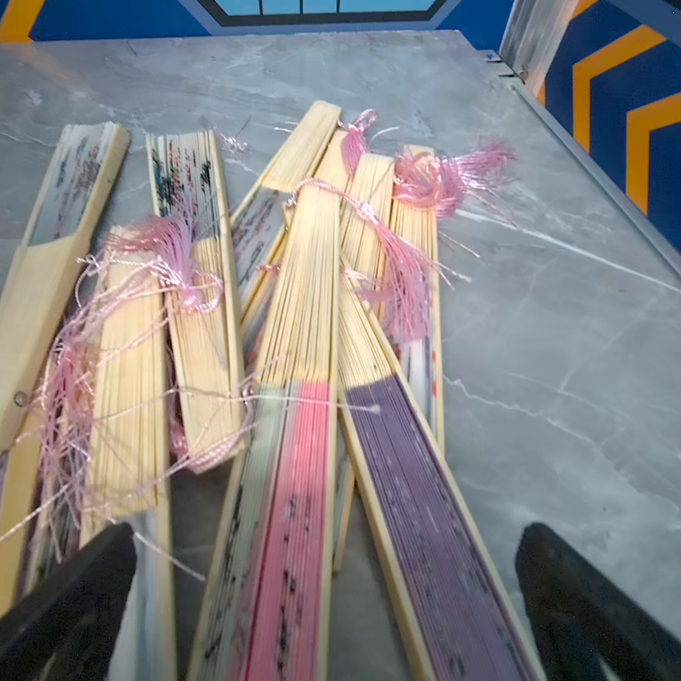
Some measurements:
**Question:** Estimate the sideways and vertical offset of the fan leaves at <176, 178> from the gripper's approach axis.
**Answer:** Move the gripper 9 cm left and 6 cm up.

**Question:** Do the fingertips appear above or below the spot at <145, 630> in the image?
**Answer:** In the image, the fingertips are above the spot at <145, 630>.

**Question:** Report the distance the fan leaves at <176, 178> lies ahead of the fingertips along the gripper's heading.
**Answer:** 18 cm along the approach axis.

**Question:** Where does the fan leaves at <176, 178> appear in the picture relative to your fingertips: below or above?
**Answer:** The fan leaves at <176, 178> appears above the fingertips in the picture.

